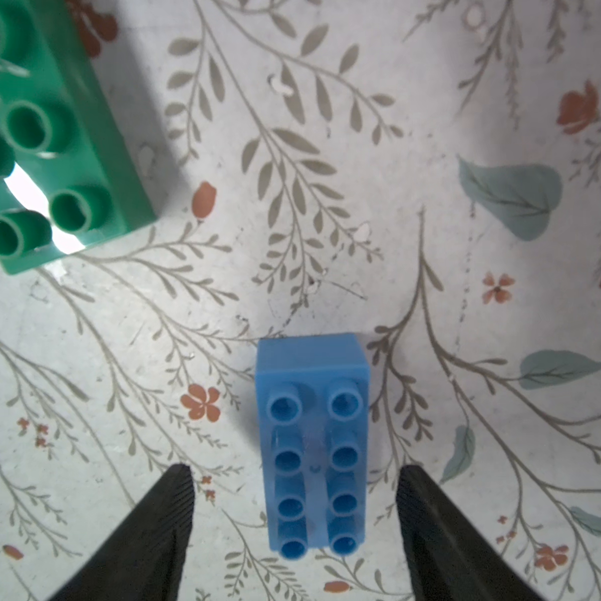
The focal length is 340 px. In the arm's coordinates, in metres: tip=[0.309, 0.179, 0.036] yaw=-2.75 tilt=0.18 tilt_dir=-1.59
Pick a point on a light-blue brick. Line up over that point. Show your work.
Light-blue brick: at (311, 442)
Spot straight below the gripper: (295, 480)
Offset right in the image ≈ 0.005 m
Offset up in the image ≈ 0.011 m
Image right, in the arm's axes = (cos(yaw), sin(yaw)) = (cos(-2.75), sin(-2.75)) = (-0.924, -0.382)
Image up, in the arm's axes = (-sin(yaw), cos(yaw)) = (0.382, -0.924)
Move = offset right × image right + offset up × image up = 0.005 × (-0.924, -0.382) + 0.011 × (0.382, -0.924) = (0.000, -0.012) m
Target = tip + move = (0.309, 0.179) + (0.000, -0.012) = (0.309, 0.167) m
Length of the move = √(0.000² + (-0.012)²) = 0.012 m
Lined up before the move (within 0.02 m)? 0.012 < 0.02, so yes
